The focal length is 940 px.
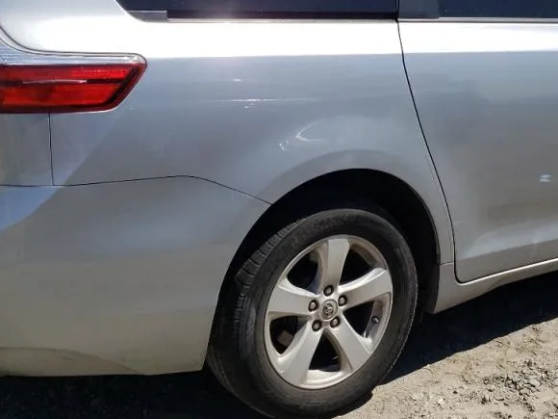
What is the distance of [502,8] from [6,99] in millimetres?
1772

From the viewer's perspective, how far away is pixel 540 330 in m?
3.80

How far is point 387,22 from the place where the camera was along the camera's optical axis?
3.00 metres

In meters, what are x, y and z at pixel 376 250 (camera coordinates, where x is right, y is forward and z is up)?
(0.32, 3.07, -0.13)

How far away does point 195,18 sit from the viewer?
8.75ft

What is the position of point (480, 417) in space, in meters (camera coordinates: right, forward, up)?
(0.68, 3.18, -0.70)

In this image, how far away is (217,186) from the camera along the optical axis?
2684 millimetres

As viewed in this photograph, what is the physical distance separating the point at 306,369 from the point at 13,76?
4.16ft

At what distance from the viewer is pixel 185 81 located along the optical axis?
2592 mm

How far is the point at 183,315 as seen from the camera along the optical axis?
2.78 metres

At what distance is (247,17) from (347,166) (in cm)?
54

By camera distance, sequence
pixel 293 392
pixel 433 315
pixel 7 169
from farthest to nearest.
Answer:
pixel 433 315
pixel 293 392
pixel 7 169

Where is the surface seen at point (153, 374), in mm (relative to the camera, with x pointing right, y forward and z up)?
(-360, 2877, -477)

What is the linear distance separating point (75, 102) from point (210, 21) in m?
0.45

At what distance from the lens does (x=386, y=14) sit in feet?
9.85

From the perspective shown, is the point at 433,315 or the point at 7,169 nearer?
the point at 7,169

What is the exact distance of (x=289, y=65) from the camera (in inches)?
108

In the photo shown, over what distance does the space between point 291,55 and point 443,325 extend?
1.61 meters

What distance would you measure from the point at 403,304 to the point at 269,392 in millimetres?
545

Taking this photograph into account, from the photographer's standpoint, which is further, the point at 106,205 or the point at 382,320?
the point at 382,320

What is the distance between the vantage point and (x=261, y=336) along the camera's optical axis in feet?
9.53

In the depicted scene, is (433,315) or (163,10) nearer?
(163,10)

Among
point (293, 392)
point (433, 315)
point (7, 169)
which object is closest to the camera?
point (7, 169)
